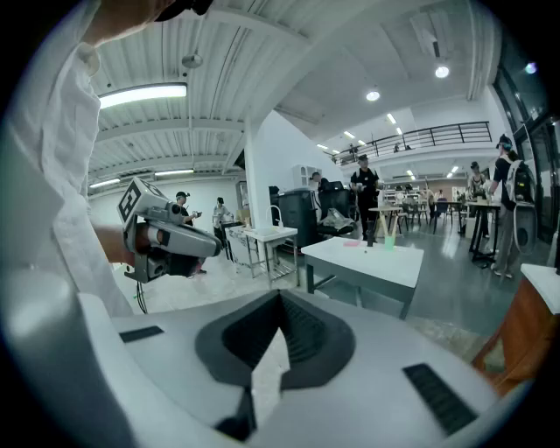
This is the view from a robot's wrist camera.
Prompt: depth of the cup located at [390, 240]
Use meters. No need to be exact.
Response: Its depth is about 0.68 m.

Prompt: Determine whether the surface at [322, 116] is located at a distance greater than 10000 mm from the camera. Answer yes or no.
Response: no

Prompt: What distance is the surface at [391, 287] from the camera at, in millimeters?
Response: The camera is 432 mm from the surface at [391, 287].

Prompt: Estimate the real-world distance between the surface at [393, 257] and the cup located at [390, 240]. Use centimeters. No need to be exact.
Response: About 13 cm, straight-line.

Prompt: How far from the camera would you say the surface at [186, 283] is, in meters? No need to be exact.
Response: The camera is 1.90 m from the surface at [186, 283].

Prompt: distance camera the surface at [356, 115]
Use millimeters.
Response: Estimated at 4976 mm.

